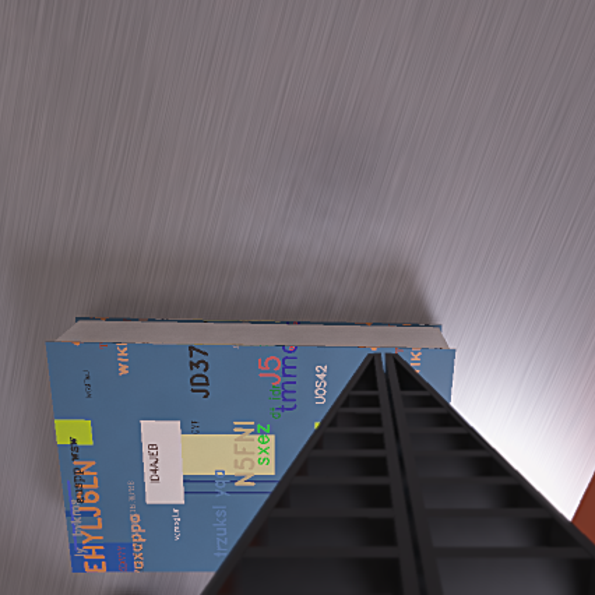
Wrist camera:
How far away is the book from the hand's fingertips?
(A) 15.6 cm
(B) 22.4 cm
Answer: A
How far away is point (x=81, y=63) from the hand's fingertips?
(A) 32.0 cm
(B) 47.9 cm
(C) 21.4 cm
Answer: C
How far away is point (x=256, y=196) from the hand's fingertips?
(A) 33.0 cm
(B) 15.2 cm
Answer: B
